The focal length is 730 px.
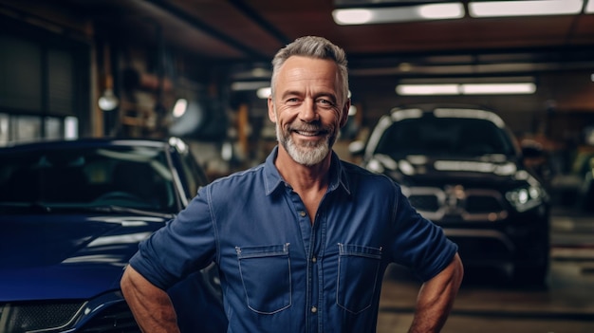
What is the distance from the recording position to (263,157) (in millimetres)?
22234

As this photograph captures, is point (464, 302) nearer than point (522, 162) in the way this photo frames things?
Yes

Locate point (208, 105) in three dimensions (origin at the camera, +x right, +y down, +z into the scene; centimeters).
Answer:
(-188, -128, 1549)

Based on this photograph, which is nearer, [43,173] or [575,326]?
[43,173]

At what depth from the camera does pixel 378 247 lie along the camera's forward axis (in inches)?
87.9

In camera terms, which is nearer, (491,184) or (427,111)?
(491,184)

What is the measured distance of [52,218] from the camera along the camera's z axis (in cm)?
372

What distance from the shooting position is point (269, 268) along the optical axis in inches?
84.7

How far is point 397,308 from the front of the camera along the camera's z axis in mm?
6230

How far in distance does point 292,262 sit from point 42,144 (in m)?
2.92

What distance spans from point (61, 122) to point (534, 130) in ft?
58.4

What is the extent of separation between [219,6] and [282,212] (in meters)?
9.52

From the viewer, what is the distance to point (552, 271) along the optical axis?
851 centimetres

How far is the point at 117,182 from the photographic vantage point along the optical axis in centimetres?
447

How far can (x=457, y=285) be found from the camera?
243 centimetres

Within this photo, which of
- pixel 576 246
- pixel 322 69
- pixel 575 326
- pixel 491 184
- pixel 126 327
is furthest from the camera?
pixel 576 246

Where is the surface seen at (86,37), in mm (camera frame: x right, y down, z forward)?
(-3251, -1996, 11336)

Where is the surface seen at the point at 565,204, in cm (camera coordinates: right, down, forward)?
(784, 111, 2142)

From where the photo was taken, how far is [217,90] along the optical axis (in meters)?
18.8

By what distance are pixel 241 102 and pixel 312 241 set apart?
18.2 metres

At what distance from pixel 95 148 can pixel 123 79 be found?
8486 millimetres

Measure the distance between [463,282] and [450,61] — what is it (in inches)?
403

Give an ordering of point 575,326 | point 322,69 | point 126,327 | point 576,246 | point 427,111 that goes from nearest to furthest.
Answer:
point 322,69 < point 126,327 < point 575,326 < point 427,111 < point 576,246
